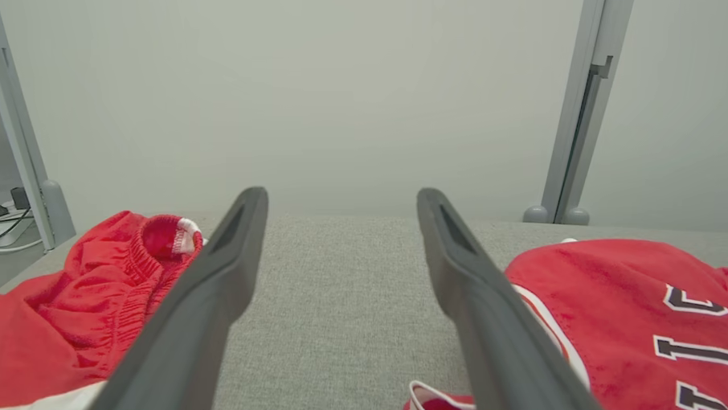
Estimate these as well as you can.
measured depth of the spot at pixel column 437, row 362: 25 cm
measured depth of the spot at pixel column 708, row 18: 54 cm
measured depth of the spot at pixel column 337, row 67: 63 cm
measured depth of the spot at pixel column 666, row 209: 69 cm
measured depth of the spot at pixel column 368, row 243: 39 cm
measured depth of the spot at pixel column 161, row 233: 34 cm
